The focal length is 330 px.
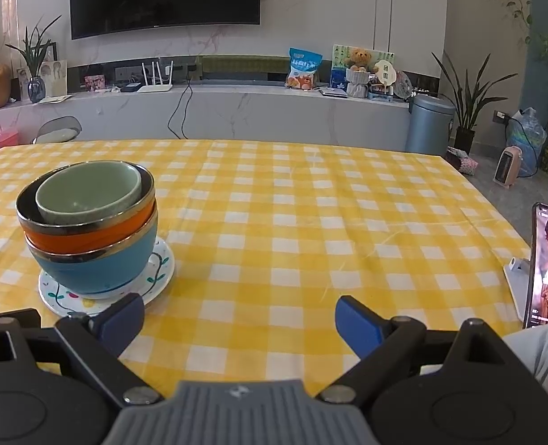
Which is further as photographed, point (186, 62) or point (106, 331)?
point (186, 62)

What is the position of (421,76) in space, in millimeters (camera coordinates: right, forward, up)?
(935, 1808, 894)

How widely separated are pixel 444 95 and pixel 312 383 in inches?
78.46

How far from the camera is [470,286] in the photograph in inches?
13.14

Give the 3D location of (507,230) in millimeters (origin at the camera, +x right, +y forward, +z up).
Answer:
(379, 445, -14)

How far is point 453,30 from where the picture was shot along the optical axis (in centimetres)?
163.8

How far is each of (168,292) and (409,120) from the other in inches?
69.71

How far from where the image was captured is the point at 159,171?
54.1cm

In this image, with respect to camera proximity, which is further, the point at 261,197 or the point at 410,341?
the point at 261,197

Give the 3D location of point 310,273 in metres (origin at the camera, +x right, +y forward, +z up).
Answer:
(0.038, 0.347, -0.053)

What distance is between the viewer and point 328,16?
1.64 m

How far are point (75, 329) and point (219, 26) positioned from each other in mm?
1983

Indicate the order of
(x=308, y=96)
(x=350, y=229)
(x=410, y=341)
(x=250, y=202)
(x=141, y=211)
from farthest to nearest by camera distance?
(x=308, y=96), (x=250, y=202), (x=350, y=229), (x=141, y=211), (x=410, y=341)

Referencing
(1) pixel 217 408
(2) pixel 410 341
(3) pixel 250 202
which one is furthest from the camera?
(3) pixel 250 202

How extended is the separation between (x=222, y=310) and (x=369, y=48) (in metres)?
1.92

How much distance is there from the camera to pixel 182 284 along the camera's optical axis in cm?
31.9

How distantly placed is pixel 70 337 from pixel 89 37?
225.5 centimetres

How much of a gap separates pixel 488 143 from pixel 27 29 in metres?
3.31

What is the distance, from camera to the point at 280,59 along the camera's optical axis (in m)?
1.79

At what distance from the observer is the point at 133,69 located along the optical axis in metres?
1.77

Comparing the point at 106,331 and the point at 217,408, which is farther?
the point at 106,331

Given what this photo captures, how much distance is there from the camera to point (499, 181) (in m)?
1.64

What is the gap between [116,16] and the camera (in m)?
1.53
